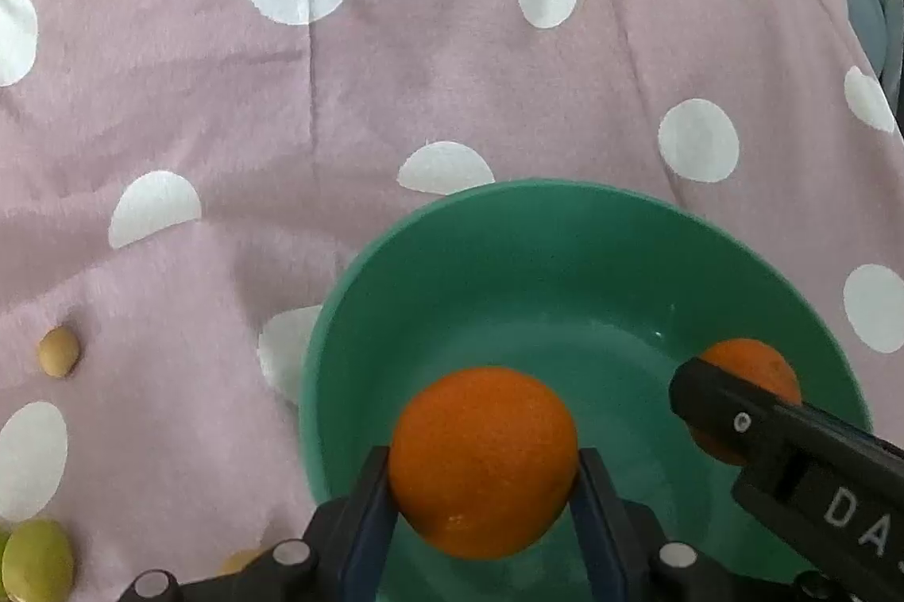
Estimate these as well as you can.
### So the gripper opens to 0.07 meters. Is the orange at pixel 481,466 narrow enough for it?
yes

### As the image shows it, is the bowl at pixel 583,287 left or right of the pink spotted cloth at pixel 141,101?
right

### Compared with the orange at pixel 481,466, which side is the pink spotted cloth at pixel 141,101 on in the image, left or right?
left

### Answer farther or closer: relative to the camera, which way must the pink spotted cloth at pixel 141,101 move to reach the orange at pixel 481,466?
closer

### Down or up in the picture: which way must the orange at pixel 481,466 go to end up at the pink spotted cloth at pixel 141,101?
up

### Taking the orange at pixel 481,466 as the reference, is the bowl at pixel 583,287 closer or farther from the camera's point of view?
farther

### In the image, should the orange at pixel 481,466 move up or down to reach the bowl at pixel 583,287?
up

